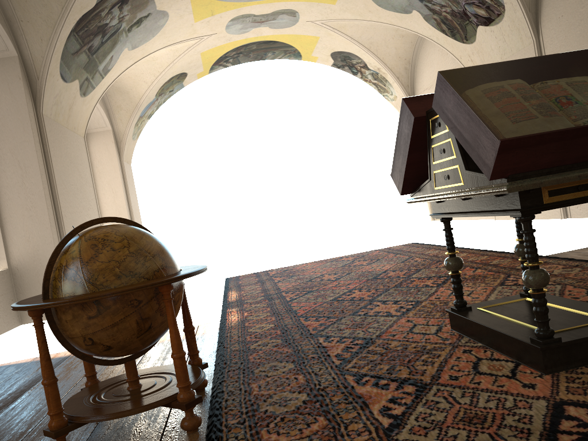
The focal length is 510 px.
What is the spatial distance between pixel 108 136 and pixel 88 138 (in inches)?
27.7

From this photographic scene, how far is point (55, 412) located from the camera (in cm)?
307

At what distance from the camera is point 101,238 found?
3253mm

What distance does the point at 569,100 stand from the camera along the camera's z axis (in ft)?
9.66

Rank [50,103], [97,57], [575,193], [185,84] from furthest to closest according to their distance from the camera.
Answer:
1. [185,84]
2. [97,57]
3. [50,103]
4. [575,193]

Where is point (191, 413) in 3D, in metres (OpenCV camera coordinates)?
(-0.64, 1.14, 3.19)

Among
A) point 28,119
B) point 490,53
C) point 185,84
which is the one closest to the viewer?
point 28,119

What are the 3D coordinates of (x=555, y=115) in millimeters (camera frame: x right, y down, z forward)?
(1459, -641, 2839)

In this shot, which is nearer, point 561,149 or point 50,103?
point 561,149

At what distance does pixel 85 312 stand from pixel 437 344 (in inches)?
103

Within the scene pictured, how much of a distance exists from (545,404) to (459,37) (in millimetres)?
13505

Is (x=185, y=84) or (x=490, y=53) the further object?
(x=185, y=84)

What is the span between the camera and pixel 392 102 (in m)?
20.8

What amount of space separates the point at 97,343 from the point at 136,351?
29 centimetres

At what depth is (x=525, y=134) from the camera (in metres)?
2.73

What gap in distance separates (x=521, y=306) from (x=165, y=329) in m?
2.71

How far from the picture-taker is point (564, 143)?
2787 mm

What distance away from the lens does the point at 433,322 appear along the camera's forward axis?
4.67m

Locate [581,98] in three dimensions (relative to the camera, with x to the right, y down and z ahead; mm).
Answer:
(1666, -766, 2952)

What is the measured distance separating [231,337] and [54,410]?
259 cm

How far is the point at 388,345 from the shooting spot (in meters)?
4.20

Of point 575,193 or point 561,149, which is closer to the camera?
point 561,149

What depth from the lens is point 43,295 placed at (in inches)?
123
